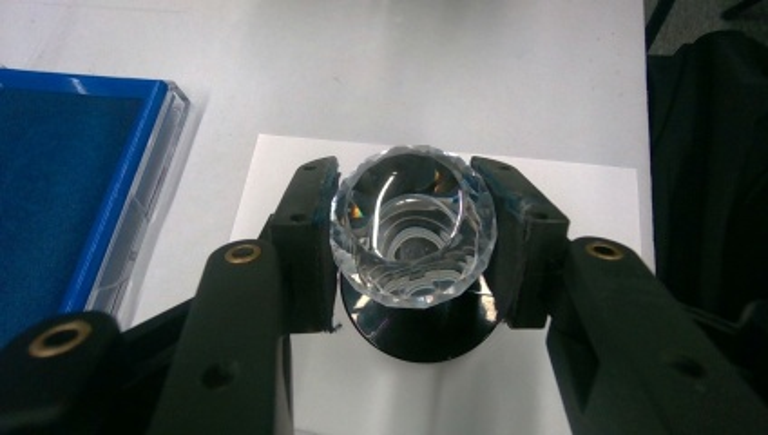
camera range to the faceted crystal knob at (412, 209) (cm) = 9
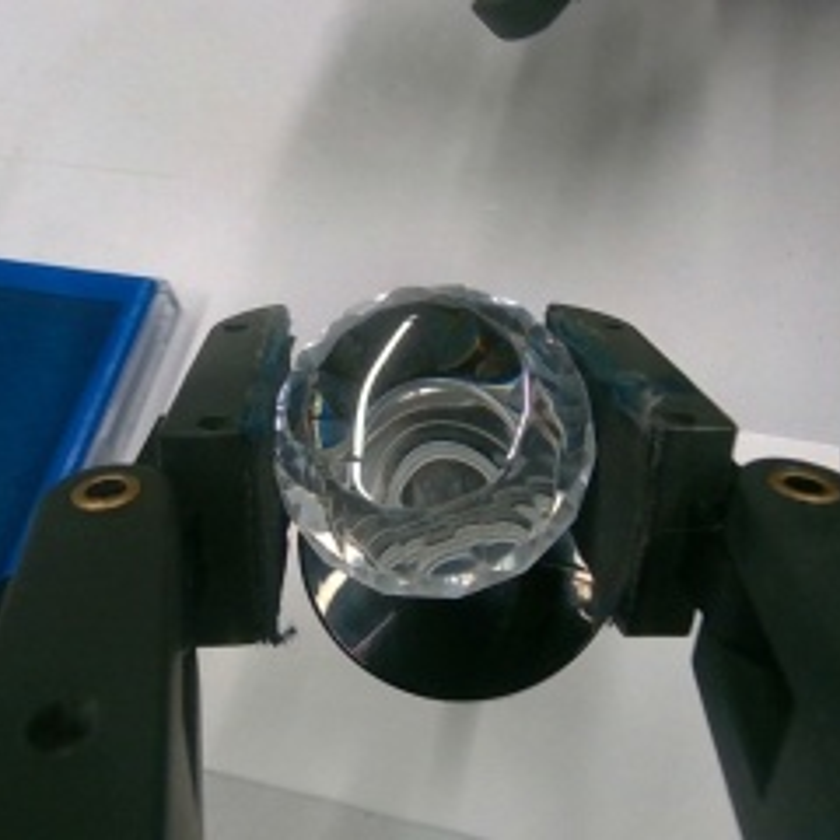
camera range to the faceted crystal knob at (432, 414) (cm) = 9
